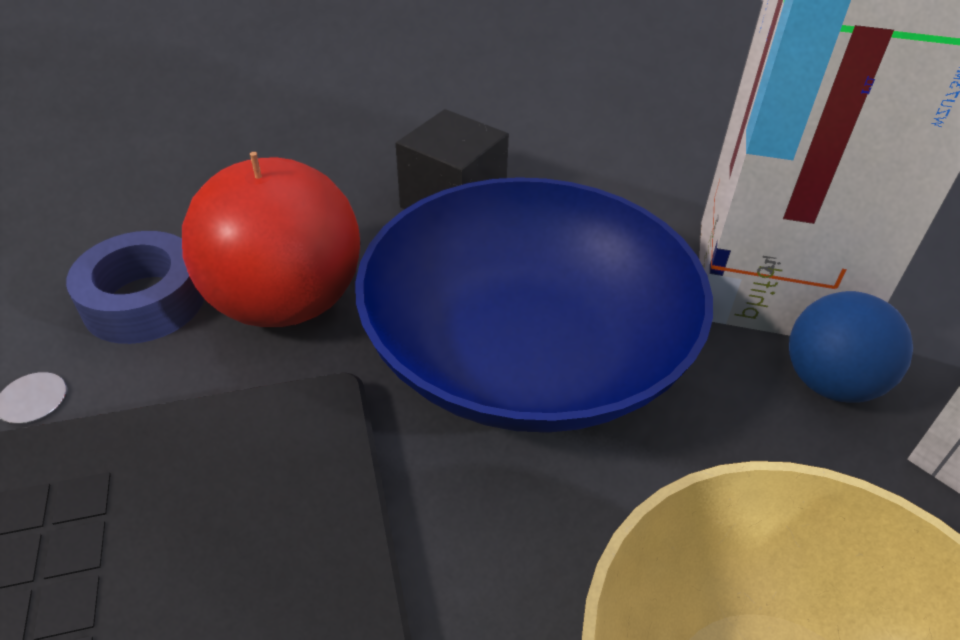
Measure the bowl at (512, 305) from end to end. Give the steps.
Real size ~ 13.3 cm
Endpoints: (357, 305), (712, 305)
Size in the image = 712 - 357 = 355 px
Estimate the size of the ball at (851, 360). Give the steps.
Real size ~ 4.1 cm
Endpoints: (851, 291), (851, 401)
Size in the image = 401 - 291 = 110 px
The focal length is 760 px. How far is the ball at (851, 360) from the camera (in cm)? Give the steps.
Distance from the camera = focal length * real size / size in the image = 760 * 4.1 / 110 = 28.3 cm
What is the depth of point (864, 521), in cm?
22.2
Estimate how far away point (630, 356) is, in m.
0.306
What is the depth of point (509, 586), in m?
0.244
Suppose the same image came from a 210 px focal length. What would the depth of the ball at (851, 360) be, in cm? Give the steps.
Distance from the camera = focal length * real size / size in the image = 210 * 4.1 / 110 = 7.8 cm
